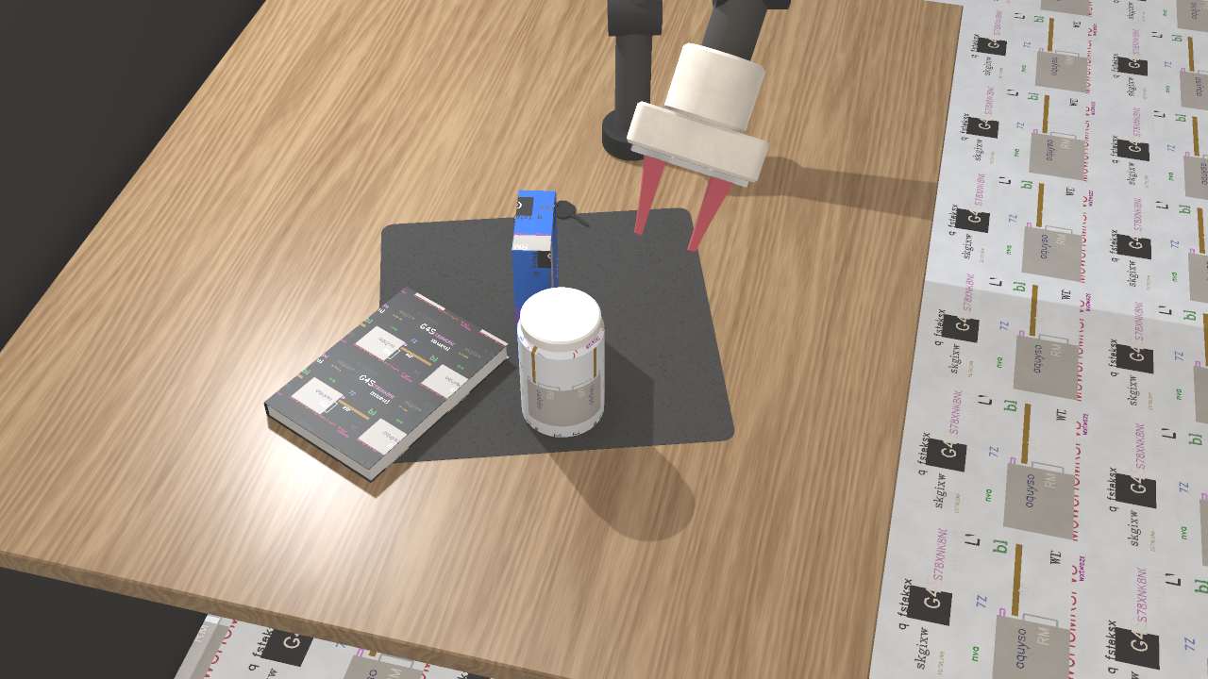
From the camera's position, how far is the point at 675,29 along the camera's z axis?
2.018 m

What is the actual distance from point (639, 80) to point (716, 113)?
563 mm

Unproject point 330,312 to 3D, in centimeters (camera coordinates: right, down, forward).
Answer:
(-30.8, -3.0, 162.2)

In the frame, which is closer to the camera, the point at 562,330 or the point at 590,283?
the point at 562,330

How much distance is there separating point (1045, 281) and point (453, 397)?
1.690 meters

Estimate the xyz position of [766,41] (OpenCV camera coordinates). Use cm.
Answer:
(22.6, -41.4, 199.8)

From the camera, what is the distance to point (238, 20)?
2.029 metres

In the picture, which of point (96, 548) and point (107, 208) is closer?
point (96, 548)

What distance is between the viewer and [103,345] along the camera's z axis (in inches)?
62.40

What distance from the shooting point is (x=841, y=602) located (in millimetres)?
1354

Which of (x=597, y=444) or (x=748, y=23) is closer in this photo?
(x=748, y=23)

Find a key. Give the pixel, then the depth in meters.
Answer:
(568, 211), 1.739 meters

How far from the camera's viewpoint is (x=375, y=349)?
1.551m

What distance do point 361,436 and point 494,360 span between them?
0.172 meters

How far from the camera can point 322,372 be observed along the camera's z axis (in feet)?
5.009

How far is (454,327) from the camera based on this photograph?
1.575m

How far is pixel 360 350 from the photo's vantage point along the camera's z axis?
155.0 cm

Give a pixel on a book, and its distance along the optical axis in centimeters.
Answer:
(387, 383), 151.7 centimeters

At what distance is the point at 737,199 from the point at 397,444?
1.816ft
